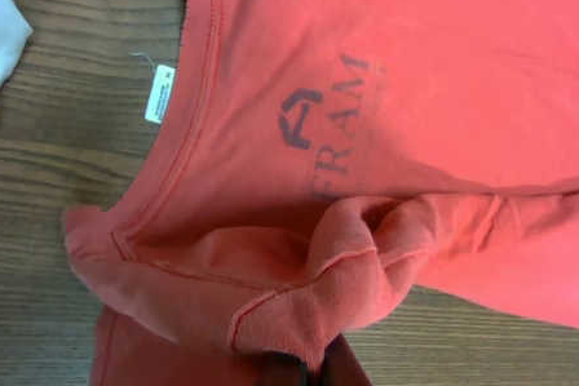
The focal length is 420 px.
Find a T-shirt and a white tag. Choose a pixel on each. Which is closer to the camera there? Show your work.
T-shirt: at (445, 131), depth ≈ 29.6 cm
White tag: at (166, 72), depth ≈ 23.8 cm
Comparison: 23.8 < 29.6
Answer: white tag
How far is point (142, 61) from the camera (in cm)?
23.3
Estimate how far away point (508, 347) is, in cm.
34.0
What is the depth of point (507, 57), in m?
0.308
